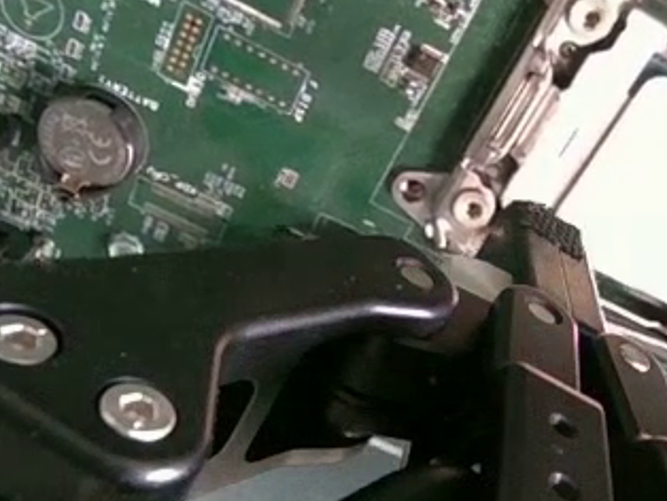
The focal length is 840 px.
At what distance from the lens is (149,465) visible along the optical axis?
0.232 feet

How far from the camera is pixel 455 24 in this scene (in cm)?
16.9

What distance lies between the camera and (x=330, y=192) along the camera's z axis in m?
0.191

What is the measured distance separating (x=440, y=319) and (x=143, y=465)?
5.1cm

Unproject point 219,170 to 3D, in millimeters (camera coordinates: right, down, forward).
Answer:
(-24, -17, 193)

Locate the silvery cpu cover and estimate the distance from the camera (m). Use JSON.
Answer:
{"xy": [572, 13], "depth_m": 0.156}

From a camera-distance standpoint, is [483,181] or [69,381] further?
[483,181]

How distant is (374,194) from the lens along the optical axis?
0.621ft

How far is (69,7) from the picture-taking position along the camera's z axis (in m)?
0.181

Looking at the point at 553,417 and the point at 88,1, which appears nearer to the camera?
the point at 553,417

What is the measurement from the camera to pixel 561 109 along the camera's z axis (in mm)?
165

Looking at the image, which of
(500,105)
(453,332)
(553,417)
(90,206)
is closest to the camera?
(553,417)

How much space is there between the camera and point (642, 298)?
18.3 cm

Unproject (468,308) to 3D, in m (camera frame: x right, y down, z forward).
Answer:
(0.020, 0.008, 0.120)

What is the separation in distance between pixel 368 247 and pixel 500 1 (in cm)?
7.4

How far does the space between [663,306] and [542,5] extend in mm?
73

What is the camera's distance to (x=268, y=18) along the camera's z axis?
175 millimetres
